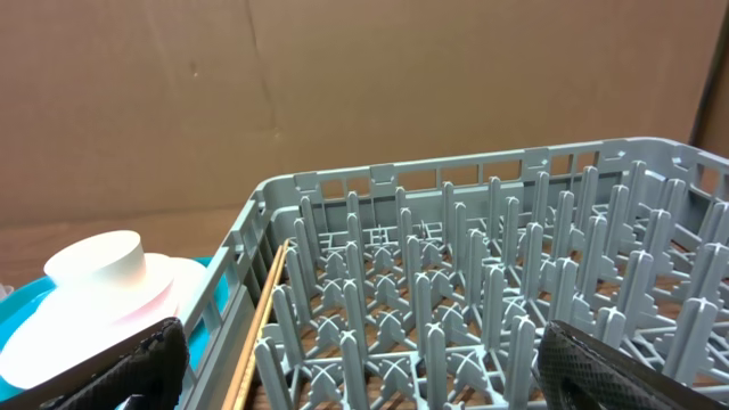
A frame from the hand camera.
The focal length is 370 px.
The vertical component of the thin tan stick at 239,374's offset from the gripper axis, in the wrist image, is 0.166 meters down.
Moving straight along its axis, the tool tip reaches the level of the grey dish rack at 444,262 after 0.281 meters.
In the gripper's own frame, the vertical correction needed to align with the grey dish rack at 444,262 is 0.163 meters down.
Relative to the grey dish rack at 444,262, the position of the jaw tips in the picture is lower.
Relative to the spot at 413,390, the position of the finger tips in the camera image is higher.
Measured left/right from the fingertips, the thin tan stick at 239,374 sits 0.094 meters left.
